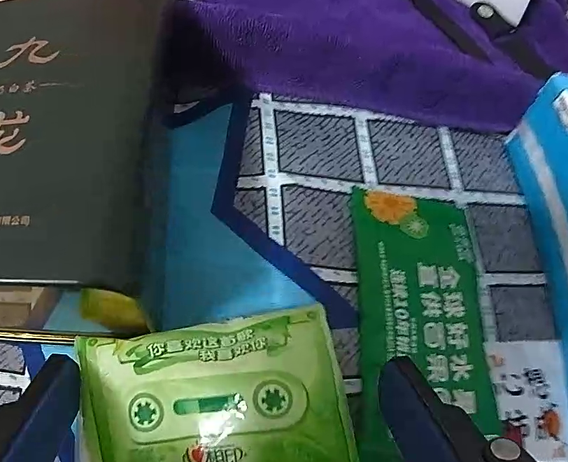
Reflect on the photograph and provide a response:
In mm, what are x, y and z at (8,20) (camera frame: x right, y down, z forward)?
(-90, -73, 110)

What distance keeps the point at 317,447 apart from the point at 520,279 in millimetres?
122

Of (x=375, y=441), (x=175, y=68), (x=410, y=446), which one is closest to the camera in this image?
(x=410, y=446)

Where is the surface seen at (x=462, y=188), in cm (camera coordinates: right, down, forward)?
(8.2, -1.9, 18.3)

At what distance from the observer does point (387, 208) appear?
0.170 m

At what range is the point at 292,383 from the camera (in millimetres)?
104

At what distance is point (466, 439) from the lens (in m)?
0.075

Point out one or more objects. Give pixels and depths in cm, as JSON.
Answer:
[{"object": "green sachet", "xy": [423, 320], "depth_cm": 14.3}, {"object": "dark tea tin", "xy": [28, 159], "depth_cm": 8.7}, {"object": "green tissue pack", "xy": [220, 414], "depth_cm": 9.7}]

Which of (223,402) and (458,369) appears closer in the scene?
(223,402)

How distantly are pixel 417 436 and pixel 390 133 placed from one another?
0.449 ft

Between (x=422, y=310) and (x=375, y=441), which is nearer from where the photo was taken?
(x=375, y=441)

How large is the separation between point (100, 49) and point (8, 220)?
58mm

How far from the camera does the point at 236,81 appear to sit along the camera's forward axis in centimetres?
17.7

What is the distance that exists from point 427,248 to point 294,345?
77 millimetres

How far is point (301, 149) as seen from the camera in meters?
0.174

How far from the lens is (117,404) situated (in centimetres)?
9.7

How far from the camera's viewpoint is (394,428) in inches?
3.91

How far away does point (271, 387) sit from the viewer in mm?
102
